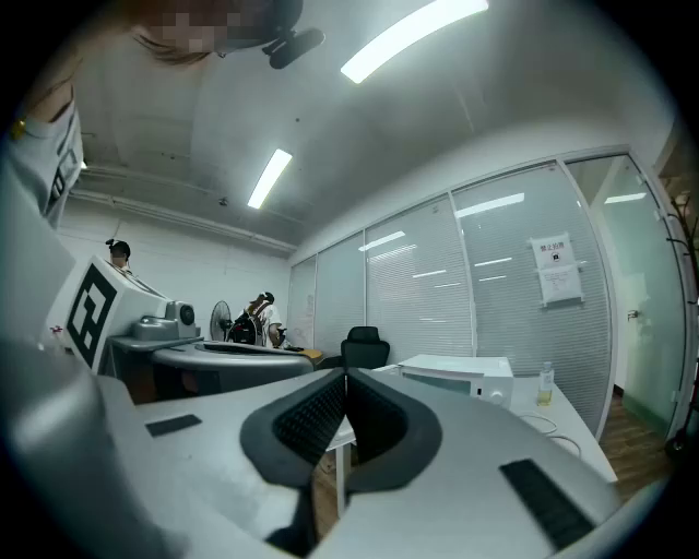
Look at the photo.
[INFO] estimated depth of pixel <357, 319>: 73.7 inches
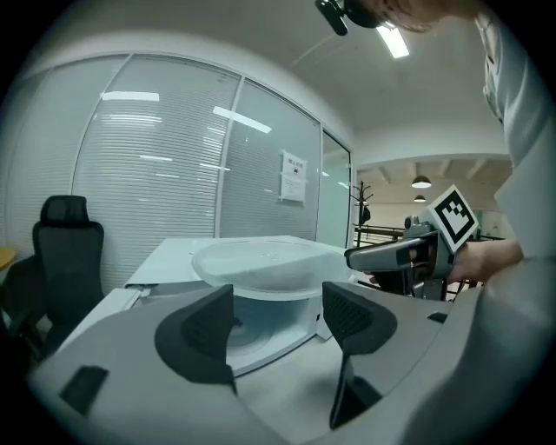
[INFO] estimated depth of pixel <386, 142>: 62.0 inches
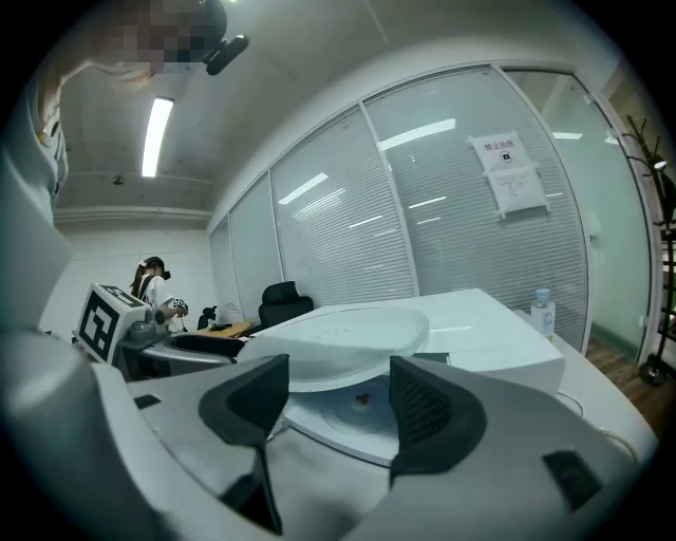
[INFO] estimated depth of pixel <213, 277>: 97.6 inches
